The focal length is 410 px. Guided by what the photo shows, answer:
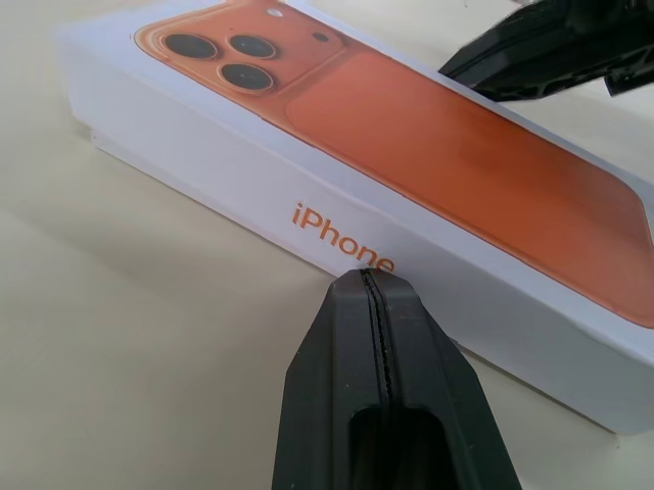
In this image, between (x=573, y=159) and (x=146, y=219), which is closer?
(x=146, y=219)

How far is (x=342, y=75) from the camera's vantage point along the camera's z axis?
0.120 m

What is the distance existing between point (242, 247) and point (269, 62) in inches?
2.02

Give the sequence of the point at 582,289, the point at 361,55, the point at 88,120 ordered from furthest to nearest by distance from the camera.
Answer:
the point at 361,55 → the point at 88,120 → the point at 582,289

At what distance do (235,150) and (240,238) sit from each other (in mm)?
25

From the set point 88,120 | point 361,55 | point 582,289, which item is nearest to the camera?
point 582,289

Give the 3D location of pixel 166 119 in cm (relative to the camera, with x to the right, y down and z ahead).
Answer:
(-3.8, -3.1, 9.7)

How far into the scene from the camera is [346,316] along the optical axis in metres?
0.071

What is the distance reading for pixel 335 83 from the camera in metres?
0.114

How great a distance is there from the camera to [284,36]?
0.416 feet

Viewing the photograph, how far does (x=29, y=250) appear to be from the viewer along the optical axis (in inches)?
3.65

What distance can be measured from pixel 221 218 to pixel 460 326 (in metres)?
0.068

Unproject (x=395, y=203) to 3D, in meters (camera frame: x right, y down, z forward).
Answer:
(0.015, -0.010, 0.087)

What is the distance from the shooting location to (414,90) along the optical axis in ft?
0.434

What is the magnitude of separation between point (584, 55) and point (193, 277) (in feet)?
0.483

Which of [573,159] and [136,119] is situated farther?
[573,159]

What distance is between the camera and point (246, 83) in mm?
100

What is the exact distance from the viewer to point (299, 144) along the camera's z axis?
3.54 inches

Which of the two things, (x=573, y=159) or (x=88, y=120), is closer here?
(x=88, y=120)

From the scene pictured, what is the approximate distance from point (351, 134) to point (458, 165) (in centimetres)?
3.0

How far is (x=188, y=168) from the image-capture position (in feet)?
0.340

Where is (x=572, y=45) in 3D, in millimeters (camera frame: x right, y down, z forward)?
(84, -70, 137)

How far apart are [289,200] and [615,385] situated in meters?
0.084
